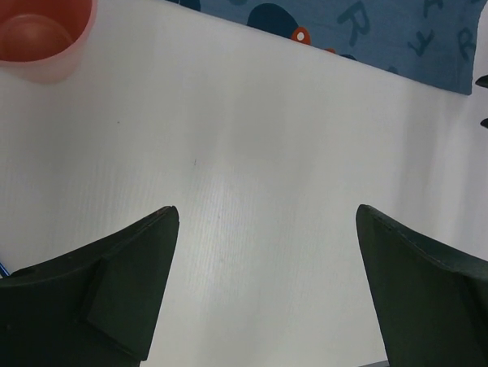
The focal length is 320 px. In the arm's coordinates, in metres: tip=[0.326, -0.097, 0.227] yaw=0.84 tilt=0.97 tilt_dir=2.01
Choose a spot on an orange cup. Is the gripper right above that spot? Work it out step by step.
Orange cup: pixel (47, 12)
Spot straight below the gripper: (169, 189)
Offset right in the image ≈ -0.105 m
Offset up in the image ≈ 0.154 m
Image right, in the arm's axes = (cos(yaw), sin(yaw)) = (cos(0.84), sin(0.84)) = (0.667, 0.745)
Image up, in the arm's axes = (-sin(yaw), cos(yaw)) = (-0.745, 0.667)
Move = offset right * image right + offset up * image up = -0.105 * (0.667, 0.745) + 0.154 * (-0.745, 0.667) = (-0.185, 0.024) m
Goal = tip + move = (0.326, -0.097) + (-0.185, 0.024) = (0.141, -0.073) m
Distance to move = sqrt((-0.185)^2 + 0.024^2) = 0.187 m
Lined up (within 0.02 m)? 0.187 >= 0.02, so no
